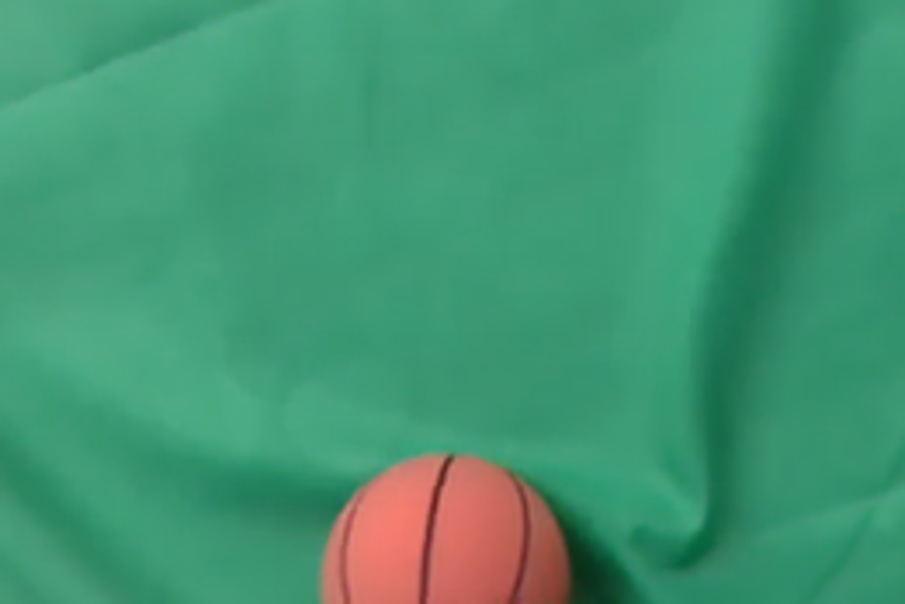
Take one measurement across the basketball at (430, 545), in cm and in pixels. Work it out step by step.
Physical span: about 5.6 cm
Edge pixels: (322, 567), (554, 520)
Span in pixels = sqrt((554 - 322)^2 + (567 - 520)^2) = 237 px
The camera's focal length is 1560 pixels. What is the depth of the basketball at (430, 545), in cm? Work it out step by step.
Distance from the camera = focal length * physical span / span in pixels = 1560 * 5.6 / 237 = 36.9 cm
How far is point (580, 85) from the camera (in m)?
0.41
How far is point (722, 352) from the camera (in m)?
0.40
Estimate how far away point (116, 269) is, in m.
0.43
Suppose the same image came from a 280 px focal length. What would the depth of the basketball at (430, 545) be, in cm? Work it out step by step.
Distance from the camera = focal length * physical span / span in pixels = 280 * 5.6 / 237 = 6.6 cm
